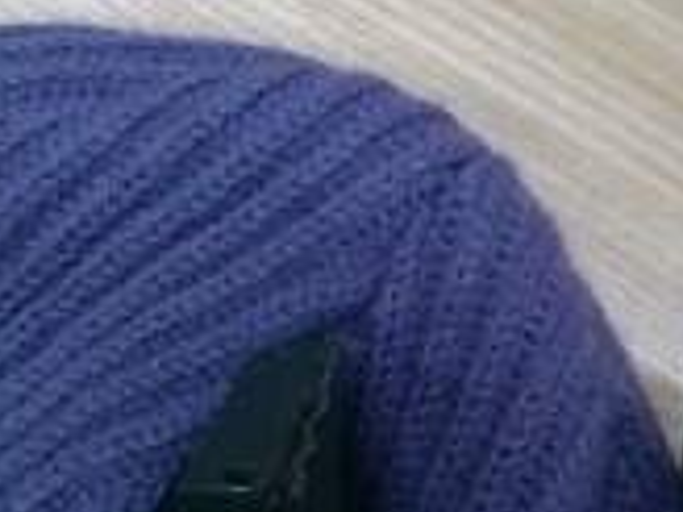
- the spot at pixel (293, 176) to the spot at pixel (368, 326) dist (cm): 2
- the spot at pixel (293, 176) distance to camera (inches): 4
